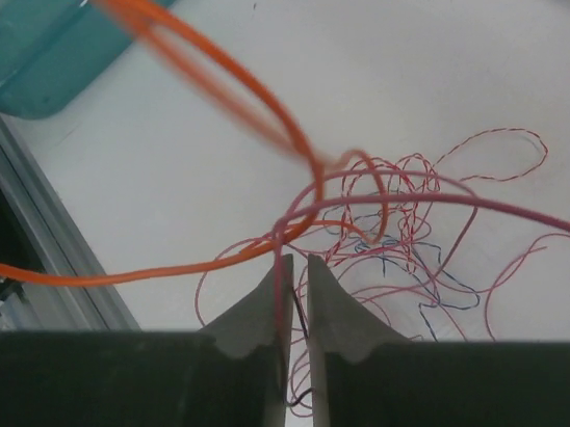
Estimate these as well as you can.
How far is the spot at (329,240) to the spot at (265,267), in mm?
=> 57 mm
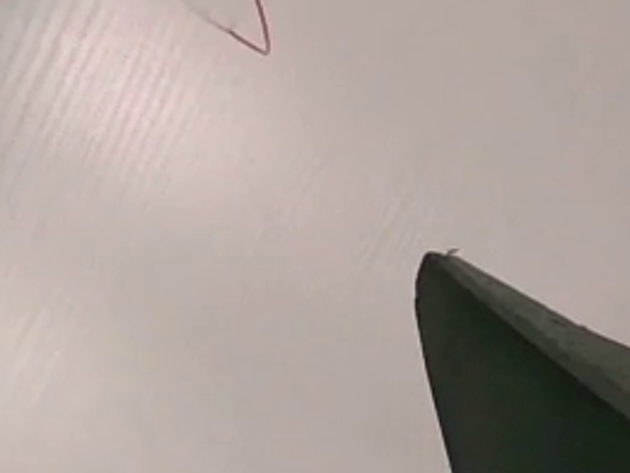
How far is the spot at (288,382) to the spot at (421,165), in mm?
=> 95 mm
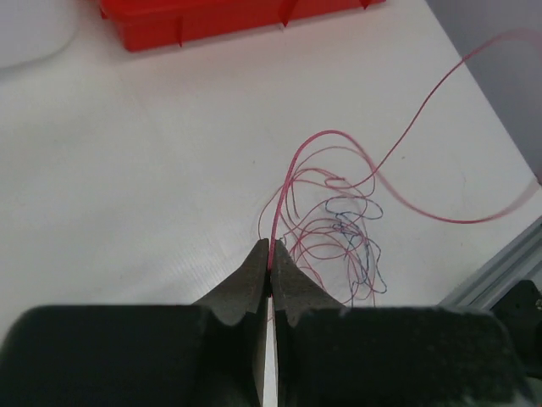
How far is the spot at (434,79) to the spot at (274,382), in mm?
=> 561 mm
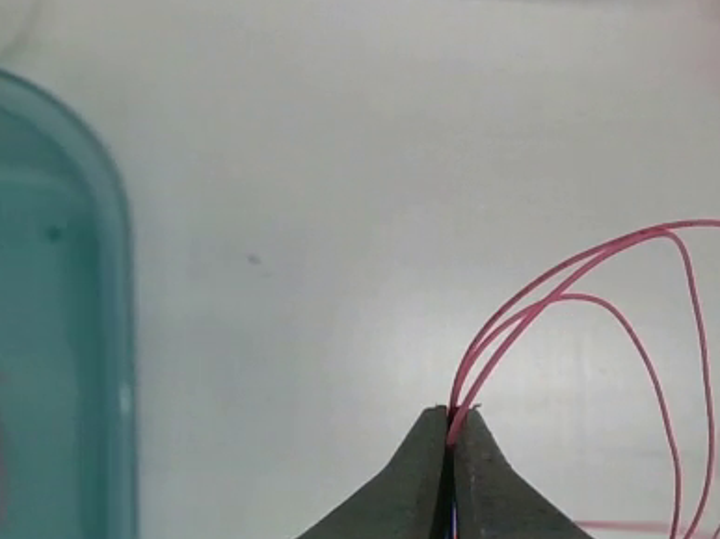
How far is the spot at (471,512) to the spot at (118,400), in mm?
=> 277 mm
